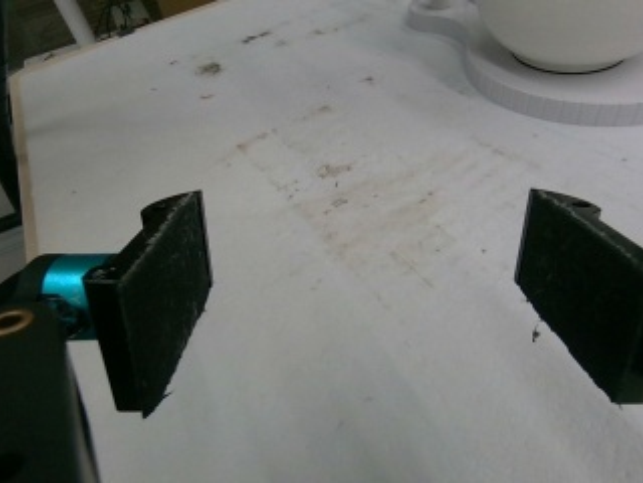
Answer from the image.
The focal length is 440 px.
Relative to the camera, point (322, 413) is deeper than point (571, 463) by twenty-six millimetres.
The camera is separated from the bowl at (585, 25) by two hundred thirty-eight millimetres.
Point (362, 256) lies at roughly two hundred sixteen millimetres from the camera.
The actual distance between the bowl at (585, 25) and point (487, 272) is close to one hundred fifty-seven millimetres.
